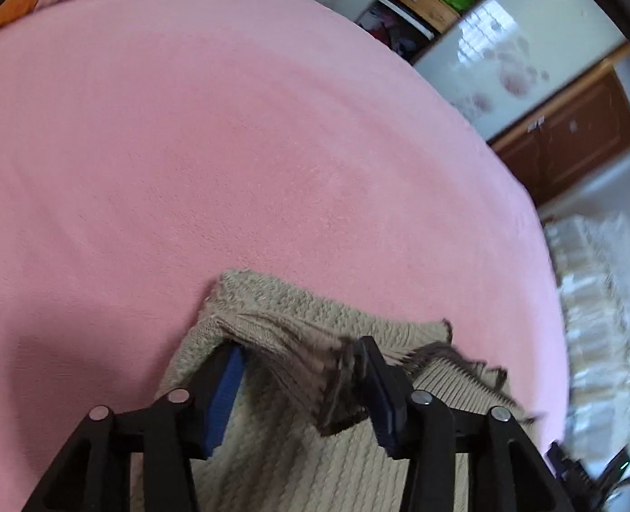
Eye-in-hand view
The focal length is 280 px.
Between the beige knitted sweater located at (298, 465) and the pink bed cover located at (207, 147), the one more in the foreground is the beige knitted sweater.
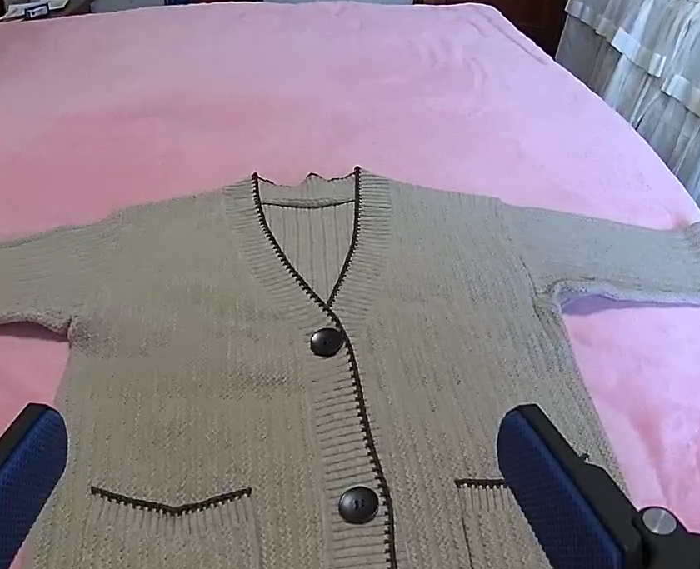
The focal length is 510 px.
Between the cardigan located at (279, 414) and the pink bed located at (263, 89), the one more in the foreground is the cardigan.
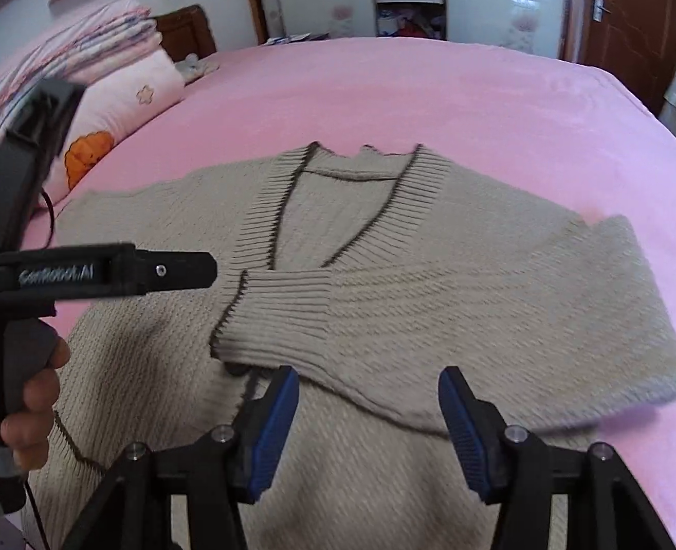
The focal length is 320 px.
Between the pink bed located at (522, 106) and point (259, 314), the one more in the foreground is point (259, 314).
